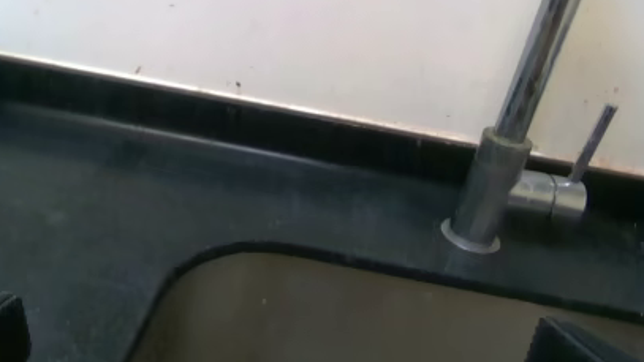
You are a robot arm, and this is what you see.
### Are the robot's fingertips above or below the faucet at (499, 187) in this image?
below

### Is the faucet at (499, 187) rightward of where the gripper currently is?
yes

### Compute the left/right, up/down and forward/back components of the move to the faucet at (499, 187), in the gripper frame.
right 16.3 centimeters / down 13.4 centimeters / forward 26.7 centimeters

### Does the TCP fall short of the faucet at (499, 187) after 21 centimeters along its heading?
yes

